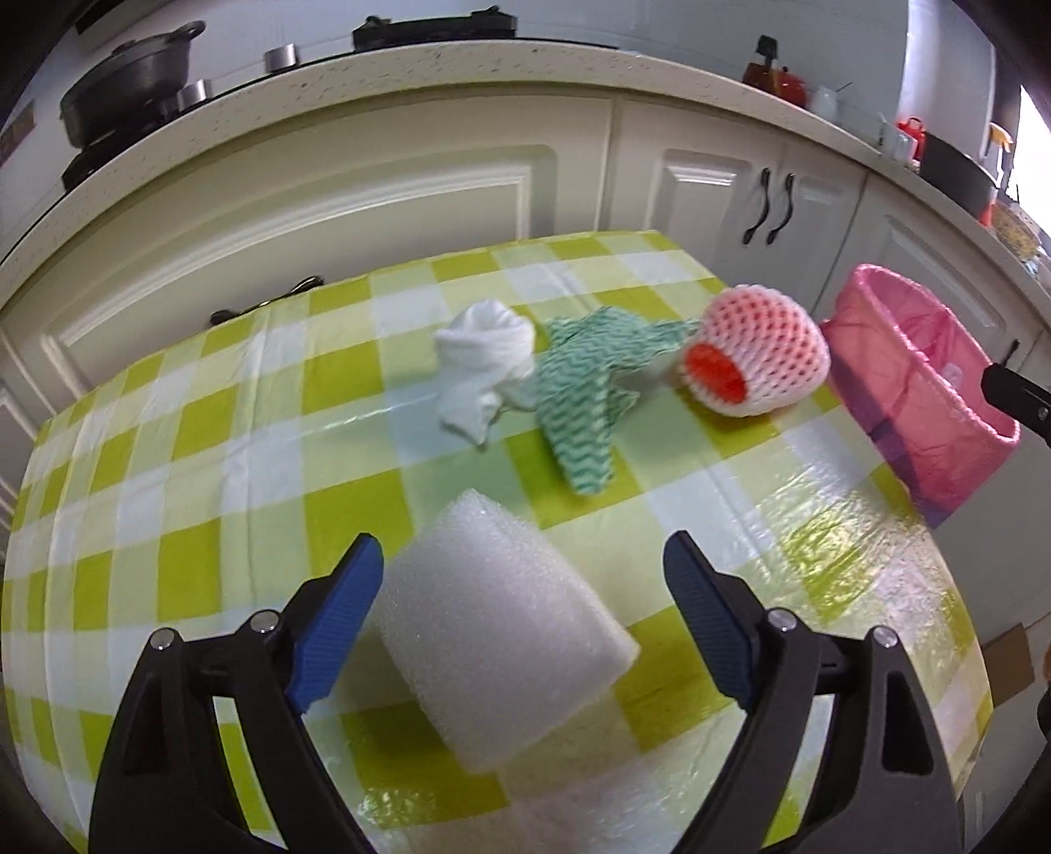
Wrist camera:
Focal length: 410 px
Input: which direction in depth does the white foam block at <498, 644> travel to get to the crumpled white tissue at <486, 367>: farther from the camera or closer to it?
Output: Farther.
Input: Would a finger opening of 9.9 cm be wide enough for the crumpled white tissue at <486, 367>? Yes or no?
Output: Yes.
Input: When the white foam block at <498, 644> is moved to the crumpled white tissue at <486, 367>, is the motion up or down in the image?
Output: Up.
Input: Going from the green zigzag cloth at <579, 408> to the white foam block at <498, 644>, what are the camera-frame left/right, up/down and forward/back distances? Roughly is fine.
Output: Left 3 cm, down 8 cm, back 4 cm.
